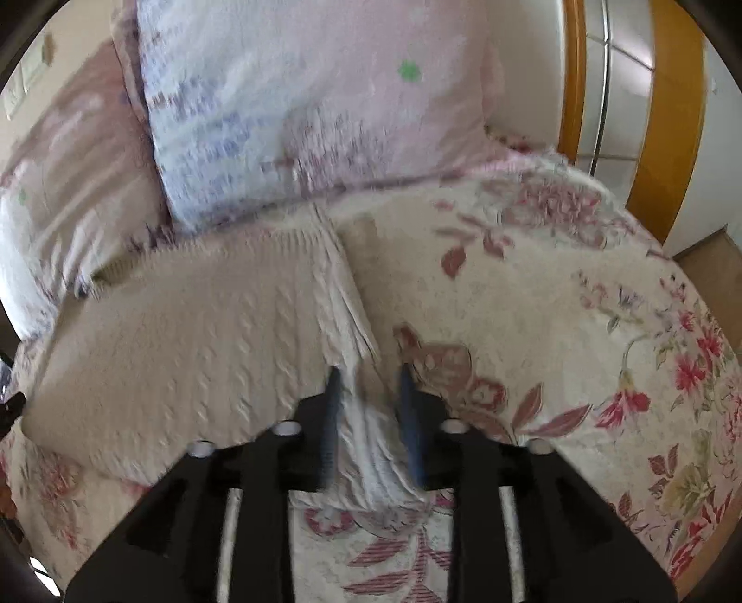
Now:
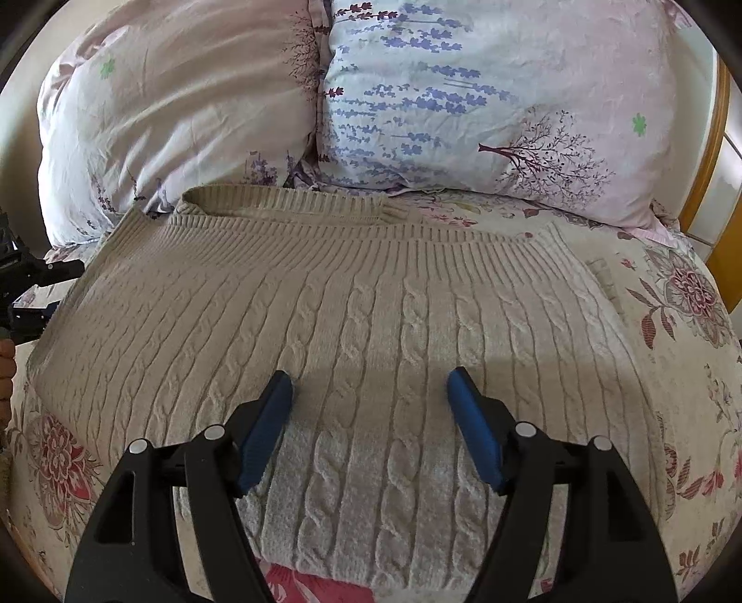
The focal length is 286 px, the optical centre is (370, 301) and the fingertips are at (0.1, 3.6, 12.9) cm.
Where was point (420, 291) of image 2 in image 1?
[213, 304]
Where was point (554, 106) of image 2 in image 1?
[306, 105]
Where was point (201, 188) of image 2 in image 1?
[100, 267]
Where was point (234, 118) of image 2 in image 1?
[106, 213]
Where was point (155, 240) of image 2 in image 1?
[83, 316]
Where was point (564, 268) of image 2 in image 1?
[310, 245]
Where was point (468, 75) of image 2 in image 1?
[230, 119]
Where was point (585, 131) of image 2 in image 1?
[345, 107]
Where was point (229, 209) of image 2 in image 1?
[122, 276]
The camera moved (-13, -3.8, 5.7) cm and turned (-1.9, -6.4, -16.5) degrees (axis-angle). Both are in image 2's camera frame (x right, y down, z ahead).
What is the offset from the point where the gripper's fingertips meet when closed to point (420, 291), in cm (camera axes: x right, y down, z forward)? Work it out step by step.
Same point in image 1: (213, 304)
Lens distortion: too large to triangulate
Depth ≈ 15.4 cm
Right of the camera = (x - centre x) · depth / focal length = (420 - 370) · 15.4 / 286 = 2.7 cm
Down from the camera = (y - centre y) · depth / focal length = (291 - 301) · 15.4 / 286 = -0.5 cm
From the fingertips = (right, down, depth) - fingertips = (2.7, -0.5, 15.4) - (0.1, 3.6, 12.9) = (2.6, -4.1, 2.5) cm
Between the fingers? no
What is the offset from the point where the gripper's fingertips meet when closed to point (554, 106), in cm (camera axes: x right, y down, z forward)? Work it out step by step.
Same point in image 1: (306, 105)
Lens distortion: too large to triangulate
Depth ≈ 15.4 cm
Right of the camera ≈ 14.9 cm
Down from the camera ≈ -15.8 cm
From the fingertips = (right, down, depth) - fingertips = (14.9, -15.8, 15.4) - (0.1, 3.6, 12.9) = (14.8, -19.4, 2.5) cm
Between the fingers? no
